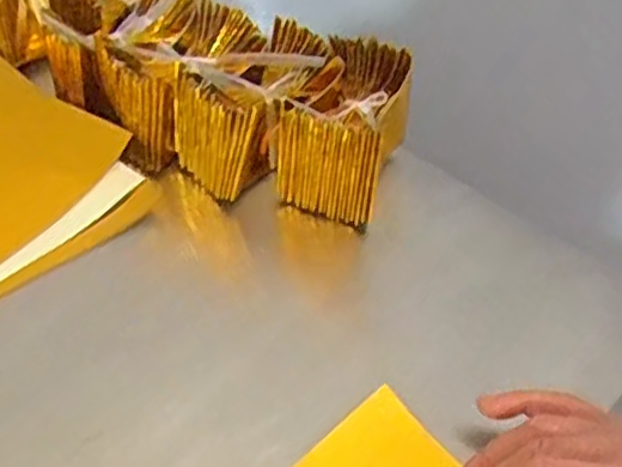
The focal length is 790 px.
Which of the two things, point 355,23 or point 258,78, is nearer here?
point 258,78

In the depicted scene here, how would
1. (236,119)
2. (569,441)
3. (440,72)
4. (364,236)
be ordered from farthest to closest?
(440,72) → (364,236) → (236,119) → (569,441)

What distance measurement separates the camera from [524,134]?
0.867m

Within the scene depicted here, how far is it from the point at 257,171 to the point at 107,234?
105 mm

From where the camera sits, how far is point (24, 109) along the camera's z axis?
0.651 meters

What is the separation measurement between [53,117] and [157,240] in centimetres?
20.1

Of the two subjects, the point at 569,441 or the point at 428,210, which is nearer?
the point at 569,441

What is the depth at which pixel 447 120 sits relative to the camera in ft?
3.076

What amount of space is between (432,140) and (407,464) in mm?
653

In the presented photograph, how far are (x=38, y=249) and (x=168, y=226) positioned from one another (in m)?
0.082

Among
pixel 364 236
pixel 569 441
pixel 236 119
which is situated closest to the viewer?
pixel 569 441

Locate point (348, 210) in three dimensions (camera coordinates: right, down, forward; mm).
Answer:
(24, -15, 502)

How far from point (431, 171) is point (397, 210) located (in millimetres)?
45

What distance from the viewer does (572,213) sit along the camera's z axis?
0.887m

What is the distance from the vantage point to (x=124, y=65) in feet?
1.640

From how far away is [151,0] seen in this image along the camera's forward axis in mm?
579

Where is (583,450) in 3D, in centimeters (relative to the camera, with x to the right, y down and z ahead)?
(11.6, 9.3, 33.9)

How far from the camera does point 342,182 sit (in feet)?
1.605

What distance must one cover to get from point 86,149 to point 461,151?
479mm

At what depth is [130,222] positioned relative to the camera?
20.36 inches

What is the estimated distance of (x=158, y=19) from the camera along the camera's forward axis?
56.3cm

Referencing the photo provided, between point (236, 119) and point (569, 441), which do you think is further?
point (236, 119)

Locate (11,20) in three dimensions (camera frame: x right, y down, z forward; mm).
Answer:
(-220, -156, 583)
